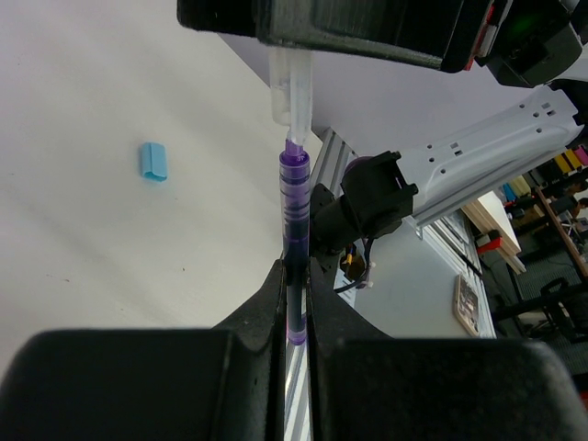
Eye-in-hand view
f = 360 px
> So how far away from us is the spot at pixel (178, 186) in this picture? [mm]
Roughly 383mm.
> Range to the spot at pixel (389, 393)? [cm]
About 3.4cm.
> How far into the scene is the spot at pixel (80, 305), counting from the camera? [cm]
Roughly 26.2cm.
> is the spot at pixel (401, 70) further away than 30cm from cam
yes
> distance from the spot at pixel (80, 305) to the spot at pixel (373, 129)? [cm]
Roughly 61.4cm.
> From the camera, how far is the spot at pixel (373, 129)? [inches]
Maybe 28.7in.
